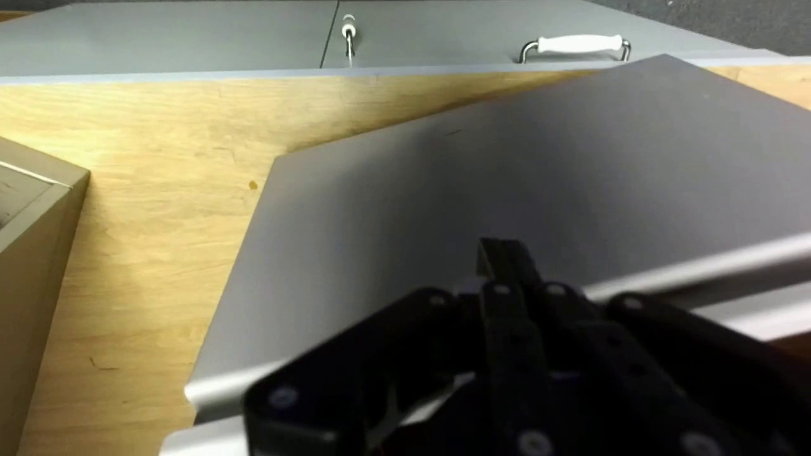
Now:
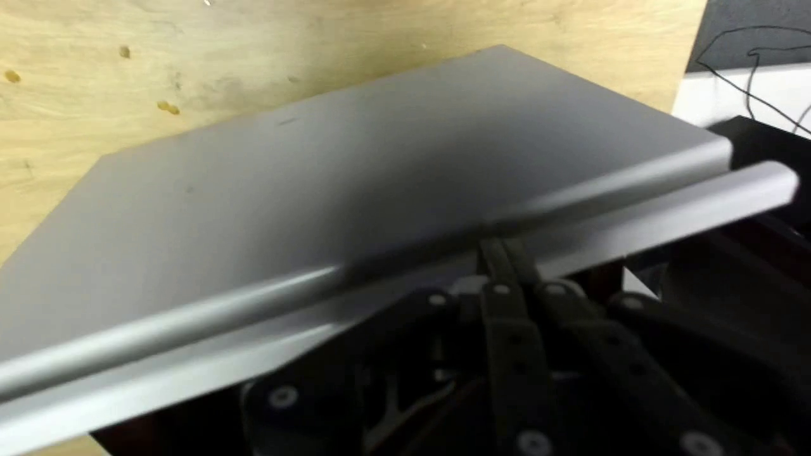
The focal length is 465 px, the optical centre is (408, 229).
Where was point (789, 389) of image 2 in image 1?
on the gripper
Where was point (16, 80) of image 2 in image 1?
[254, 187]
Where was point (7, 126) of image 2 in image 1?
[244, 221]
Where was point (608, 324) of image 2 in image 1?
on the gripper
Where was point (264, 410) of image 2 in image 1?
on the gripper
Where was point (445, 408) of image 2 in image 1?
on the gripper
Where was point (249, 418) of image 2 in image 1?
on the gripper
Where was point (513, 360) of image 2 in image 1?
on the gripper
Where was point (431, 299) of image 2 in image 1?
on the gripper
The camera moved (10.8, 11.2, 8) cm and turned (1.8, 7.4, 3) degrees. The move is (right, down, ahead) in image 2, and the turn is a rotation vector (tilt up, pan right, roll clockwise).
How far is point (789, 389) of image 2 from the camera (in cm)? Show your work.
In image 1: it moves with the camera, so can't triangulate
Estimated depth ~ 9.2 cm
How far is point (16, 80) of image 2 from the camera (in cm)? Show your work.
In image 1: (254, 187)
Lens distortion: small
Corrected for the turn = (254, 187) rotated by (-1.8, -7.4, -3) degrees = (183, 210)
Shift in x = 183 - 16 = 167 px
Pixels from centre = 183 - 408 = -225 px
Depth = (focal length * move right - pixels from centre * move ahead) / shift = (465 * 10.8 - (-225) * 8) / 167 = (5022 - (-1800)) / 167 = 6822 / 167 = 40.9 cm
